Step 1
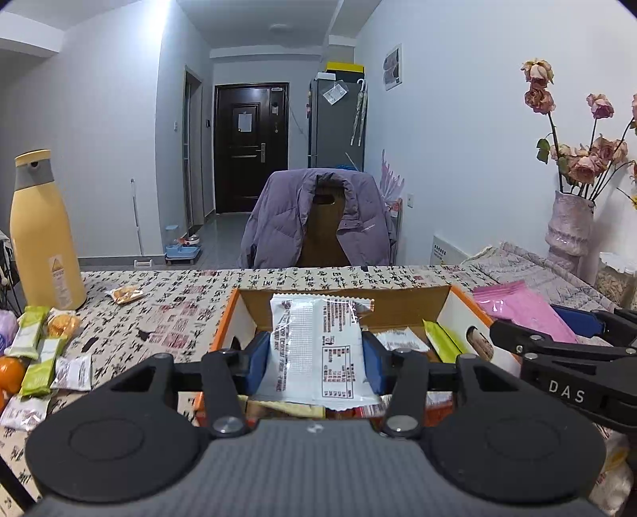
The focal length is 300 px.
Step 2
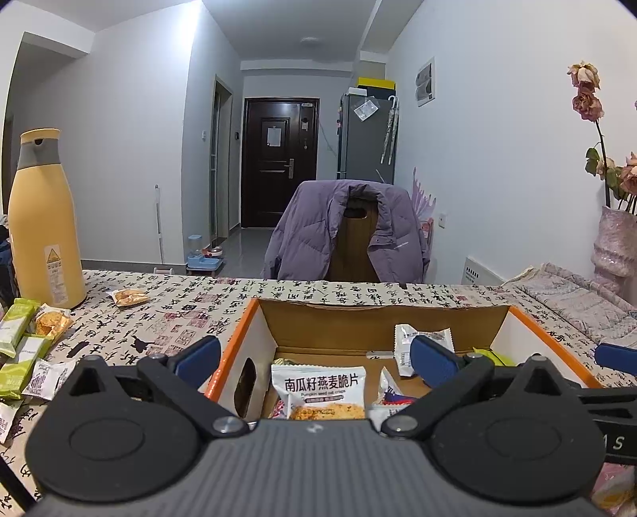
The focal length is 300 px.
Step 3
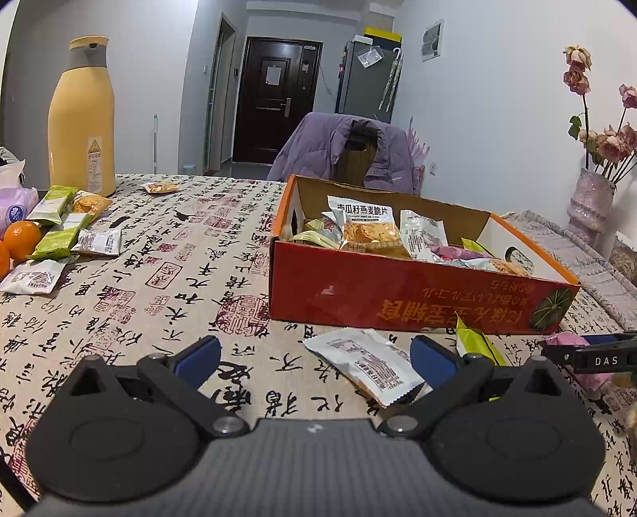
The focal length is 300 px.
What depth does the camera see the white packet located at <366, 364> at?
Roughly 18 cm.

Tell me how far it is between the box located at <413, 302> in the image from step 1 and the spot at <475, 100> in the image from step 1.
Roughly 116 cm.

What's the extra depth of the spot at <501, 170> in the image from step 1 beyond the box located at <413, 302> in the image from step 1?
Roughly 54 cm.

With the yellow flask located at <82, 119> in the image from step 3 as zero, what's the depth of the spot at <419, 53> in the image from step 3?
Roughly 165 cm.

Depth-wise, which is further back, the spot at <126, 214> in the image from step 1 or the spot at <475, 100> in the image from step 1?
The spot at <126, 214> in the image from step 1.

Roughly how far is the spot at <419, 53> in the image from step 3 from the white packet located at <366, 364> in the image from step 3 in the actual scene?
Roughly 274 cm.

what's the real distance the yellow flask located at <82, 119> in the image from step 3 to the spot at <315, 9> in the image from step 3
Roughly 449 cm.

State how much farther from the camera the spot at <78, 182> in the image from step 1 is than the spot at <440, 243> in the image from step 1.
Roughly 61 cm.

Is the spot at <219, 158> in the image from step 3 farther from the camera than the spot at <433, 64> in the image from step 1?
Yep.

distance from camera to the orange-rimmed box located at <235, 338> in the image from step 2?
Roughly 24 cm.

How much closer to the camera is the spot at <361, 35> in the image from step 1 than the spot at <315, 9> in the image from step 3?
51 cm.

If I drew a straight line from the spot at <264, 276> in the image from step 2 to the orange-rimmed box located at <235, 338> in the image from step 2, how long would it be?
Roughly 94 cm.

